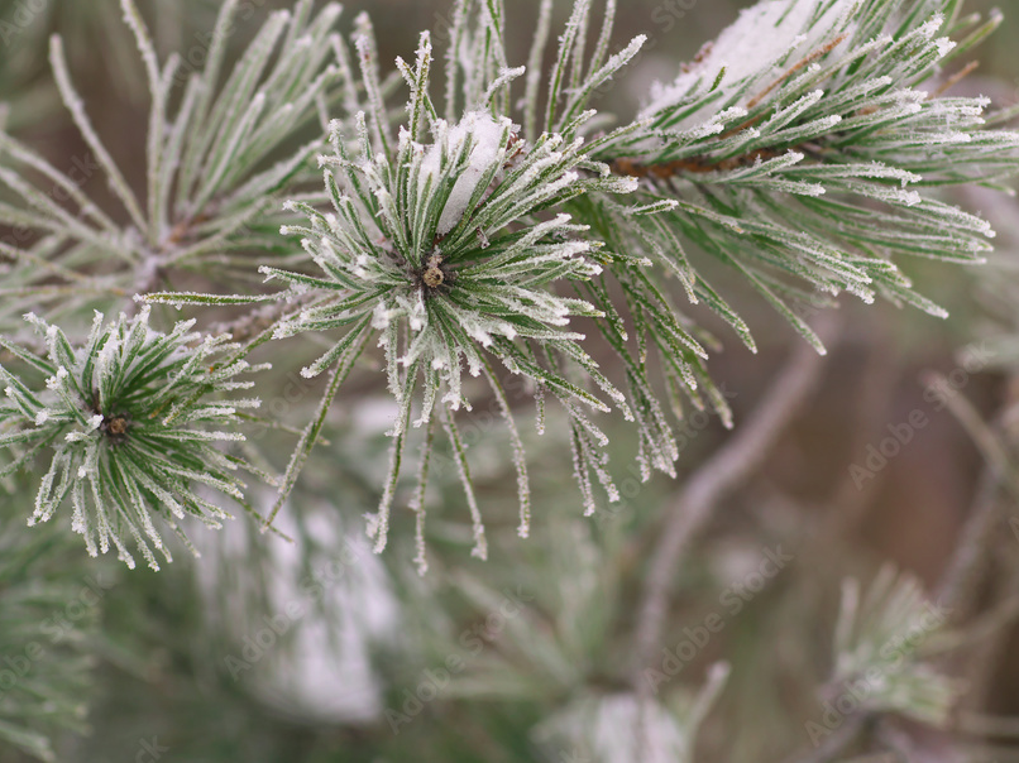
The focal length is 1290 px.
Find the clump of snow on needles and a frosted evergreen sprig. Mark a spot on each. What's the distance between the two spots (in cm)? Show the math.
Clump of snow on needles: at (764, 38), depth ≈ 27.1 cm
Frosted evergreen sprig: at (455, 274), depth ≈ 25.1 cm
Offset across the image ≈ 8.0 cm
Depth offset = 27.1 - 25.1 = 2.0 cm
Distance = √(offset across the image² + depth offset²) = √(8.0² + 2.0²) = 8.2 cm
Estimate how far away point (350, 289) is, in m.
0.247
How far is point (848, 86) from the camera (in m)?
0.263
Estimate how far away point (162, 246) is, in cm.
31.1
